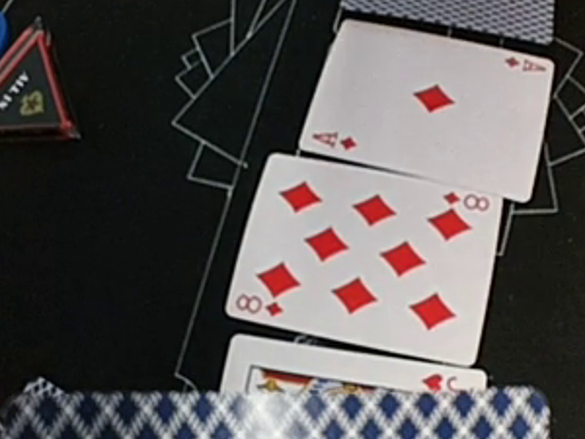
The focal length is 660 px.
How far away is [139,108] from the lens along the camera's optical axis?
0.26m

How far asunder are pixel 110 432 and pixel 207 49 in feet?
0.72

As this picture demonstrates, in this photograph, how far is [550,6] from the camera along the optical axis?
24.3 centimetres

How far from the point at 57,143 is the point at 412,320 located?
0.524 ft

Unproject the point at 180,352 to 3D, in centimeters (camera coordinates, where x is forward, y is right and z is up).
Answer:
(21.8, -3.8, -4.5)

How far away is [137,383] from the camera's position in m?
0.22

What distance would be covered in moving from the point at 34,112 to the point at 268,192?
0.11 m

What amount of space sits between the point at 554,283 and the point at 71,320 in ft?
0.56

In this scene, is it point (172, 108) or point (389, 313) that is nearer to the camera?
point (389, 313)

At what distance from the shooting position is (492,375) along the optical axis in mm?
198

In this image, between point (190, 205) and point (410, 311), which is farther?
point (190, 205)

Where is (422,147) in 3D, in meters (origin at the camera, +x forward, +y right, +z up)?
(0.230, 0.046, 0.026)

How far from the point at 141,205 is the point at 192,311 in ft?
0.15

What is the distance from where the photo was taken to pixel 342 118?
0.24 meters

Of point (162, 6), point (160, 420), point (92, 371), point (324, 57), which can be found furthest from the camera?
point (162, 6)

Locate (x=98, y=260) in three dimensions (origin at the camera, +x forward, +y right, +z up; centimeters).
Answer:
(23.6, -7.2, -1.5)

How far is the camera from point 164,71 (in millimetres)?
263

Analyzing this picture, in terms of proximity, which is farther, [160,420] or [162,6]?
[162,6]

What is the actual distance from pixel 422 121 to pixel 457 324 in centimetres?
7.5

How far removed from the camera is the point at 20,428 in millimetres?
61

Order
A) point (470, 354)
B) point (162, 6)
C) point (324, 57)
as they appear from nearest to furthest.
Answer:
point (470, 354)
point (324, 57)
point (162, 6)

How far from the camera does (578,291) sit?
0.664 ft

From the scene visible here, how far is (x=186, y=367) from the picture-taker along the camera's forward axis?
216 millimetres
